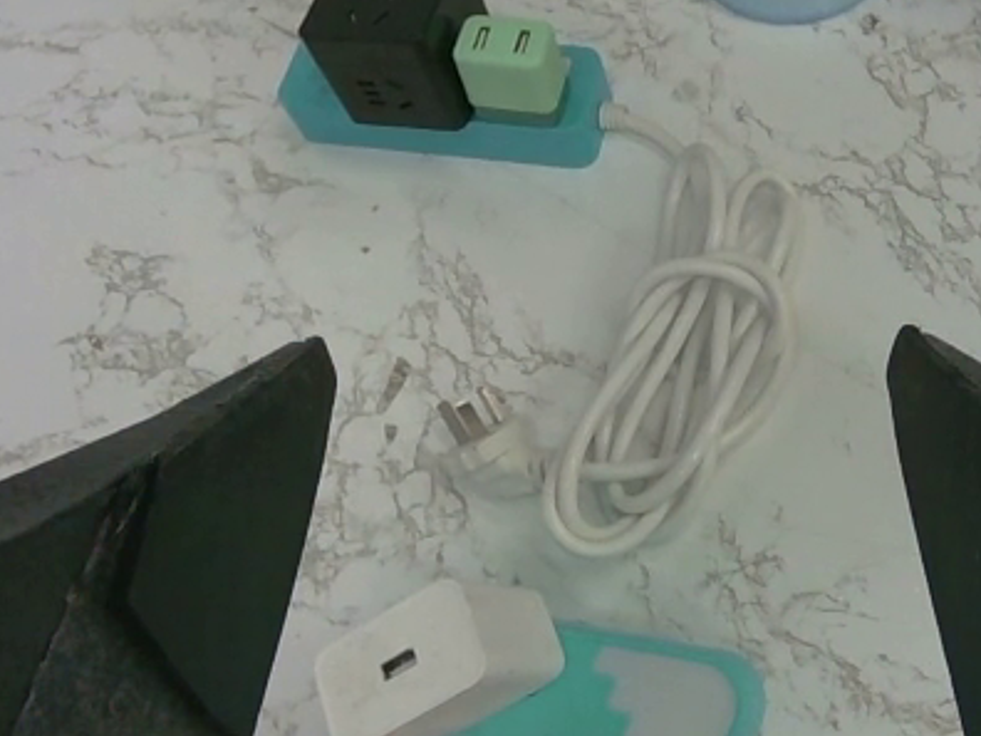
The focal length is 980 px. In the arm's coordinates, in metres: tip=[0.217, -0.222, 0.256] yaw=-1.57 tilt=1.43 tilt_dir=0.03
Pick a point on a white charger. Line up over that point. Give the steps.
White charger: at (452, 655)
Going straight down, the gripper lands at: (735, 630)
Error right in the image ~ -0.073 m
Error up in the image ~ -0.020 m
Image right, in the arm's axes = (cos(yaw), sin(yaw)) = (cos(-1.57), sin(-1.57)) = (0.001, -1.000)
Image up, in the arm's axes = (-sin(yaw), cos(yaw)) = (1.000, 0.001)
Move = error right * image right + error up * image up = -0.073 * (0.001, -1.000) + (-0.020) * (1.000, 0.001) = (-0.020, 0.073) m
New position = tip + move = (0.217, -0.222) + (-0.020, 0.073) = (0.197, -0.149) m
Length of the move = sqrt((-0.020)**2 + 0.073**2) = 0.076 m
Lined up already (within 0.02 m)? 0.076 >= 0.02, so no
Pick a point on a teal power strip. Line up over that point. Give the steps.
Teal power strip: at (568, 142)
Going straight down, the gripper lands at: (735, 630)
Error right in the image ~ -0.060 m
Error up in the image ~ 0.207 m
Image right, in the arm's axes = (cos(yaw), sin(yaw)) = (cos(-1.57), sin(-1.57)) = (0.001, -1.000)
Image up, in the arm's axes = (-sin(yaw), cos(yaw)) = (1.000, 0.001)
Move = error right * image right + error up * image up = -0.060 * (0.001, -1.000) + 0.207 * (1.000, 0.001) = (0.207, 0.060) m
New position = tip + move = (0.217, -0.222) + (0.207, 0.060) = (0.424, -0.162) m
Length of the move = sqrt(0.207**2 + 0.060**2) = 0.216 m
Lined up already (within 0.02 m)? 0.216 >= 0.02, so no
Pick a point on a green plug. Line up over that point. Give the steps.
Green plug: at (509, 60)
Going straight down, the gripper lands at: (735, 630)
Error right in the image ~ -0.073 m
Error up in the image ~ 0.210 m
Image right, in the arm's axes = (cos(yaw), sin(yaw)) = (cos(-1.57), sin(-1.57)) = (0.001, -1.000)
Image up, in the arm's axes = (-sin(yaw), cos(yaw)) = (1.000, 0.001)
Move = error right * image right + error up * image up = -0.073 * (0.001, -1.000) + 0.210 * (1.000, 0.001) = (0.210, 0.073) m
New position = tip + move = (0.217, -0.222) + (0.210, 0.073) = (0.427, -0.149) m
Length of the move = sqrt(0.210**2 + 0.073**2) = 0.222 m
Lined up already (within 0.02 m)? 0.222 >= 0.02, so no
